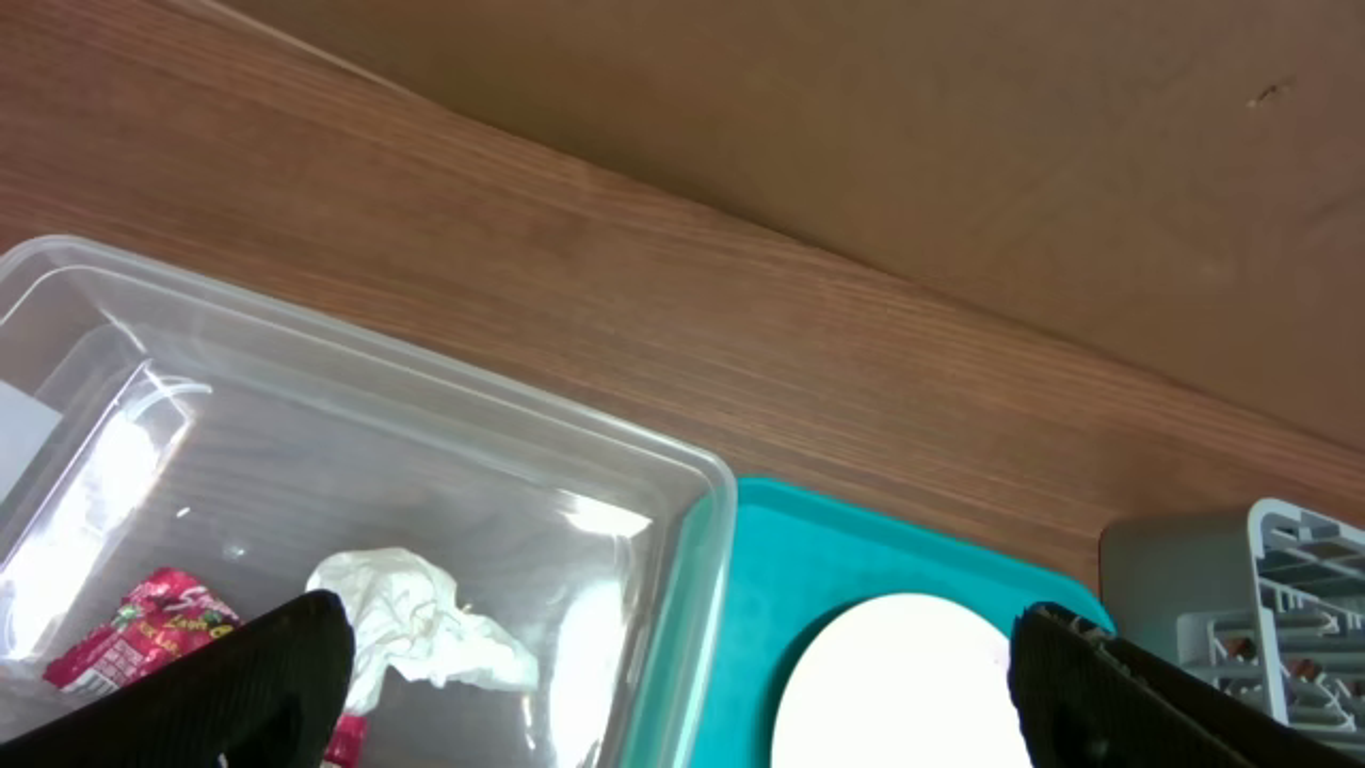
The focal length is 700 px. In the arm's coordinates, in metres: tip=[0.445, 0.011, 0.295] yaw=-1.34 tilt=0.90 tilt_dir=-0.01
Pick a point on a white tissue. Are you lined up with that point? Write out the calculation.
White tissue: pixel (419, 636)
Going straight down, the gripper lands at: (519, 668)
Offset right in the image ≈ -0.047 m
Offset up in the image ≈ 0.012 m
Image right, in the arm's axes = (cos(yaw), sin(yaw)) = (cos(-1.34), sin(-1.34)) = (0.229, -0.973)
Image up, in the arm's axes = (-sin(yaw), cos(yaw)) = (0.973, 0.229)
Move = offset right · image right + offset up · image up = -0.047 · (0.229, -0.973) + 0.012 · (0.973, 0.229) = (0.001, 0.048) m
Goal = tip + move = (0.445, 0.011) + (0.001, 0.048) = (0.446, 0.059) m
Length of the move = √(0.001² + 0.048²) = 0.048 m
Lined up (within 0.02 m)? 0.048 ≥ 0.02, so no
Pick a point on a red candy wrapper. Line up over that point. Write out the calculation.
Red candy wrapper: pixel (173, 617)
Going straight down, the gripper lands at: (519, 668)
Offset right in the image ≈ -0.153 m
Offset up in the image ≈ 0.018 m
Image right, in the arm's axes = (cos(yaw), sin(yaw)) = (cos(-1.34), sin(-1.34)) = (0.229, -0.973)
Image up, in the arm's axes = (-sin(yaw), cos(yaw)) = (0.973, 0.229)
Move = offset right · image right + offset up · image up = -0.153 · (0.229, -0.973) + 0.018 · (0.973, 0.229) = (-0.018, 0.153) m
Goal = tip + move = (0.445, 0.011) + (-0.018, 0.153) = (0.427, 0.164) m
Length of the move = √((-0.018)² + 0.153²) = 0.154 m
Lined up before the move (within 0.02 m)? 0.154 ≥ 0.02, so no
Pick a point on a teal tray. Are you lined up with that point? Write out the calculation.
Teal tray: pixel (822, 555)
Going straight down, the gripper lands at: (519, 668)
Offset right in the image ≈ 0.179 m
Offset up in the image ≈ 0.069 m
Image right, in the arm's axes = (cos(yaw), sin(yaw)) = (cos(-1.34), sin(-1.34)) = (0.229, -0.973)
Image up, in the arm's axes = (-sin(yaw), cos(yaw)) = (0.973, 0.229)
Move = offset right · image right + offset up · image up = 0.179 · (0.229, -0.973) + 0.069 · (0.973, 0.229) = (0.108, -0.158) m
Goal = tip + move = (0.445, 0.011) + (0.108, -0.158) = (0.553, -0.147) m
Length of the move = √(0.108² + (-0.158)²) = 0.191 m
Lined up (within 0.02 m)? 0.191 ≥ 0.02, so no
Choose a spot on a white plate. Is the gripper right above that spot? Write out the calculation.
White plate: pixel (898, 690)
Going straight down, the gripper lands at: (519, 668)
Offset right in the image ≈ 0.224 m
Offset up in the image ≈ -0.008 m
Image right, in the arm's axes = (cos(yaw), sin(yaw)) = (cos(-1.34), sin(-1.34)) = (0.229, -0.973)
Image up, in the arm's axes = (-sin(yaw), cos(yaw)) = (0.973, 0.229)
Move = offset right · image right + offset up · image up = 0.224 · (0.229, -0.973) + (-0.008) · (0.973, 0.229) = (0.044, -0.220) m
Goal = tip + move = (0.445, 0.011) + (0.044, -0.220) = (0.489, -0.209) m
Length of the move = √(0.044² + (-0.220)²) = 0.224 m
Lined up (within 0.02 m)? 0.224 ≥ 0.02, so no
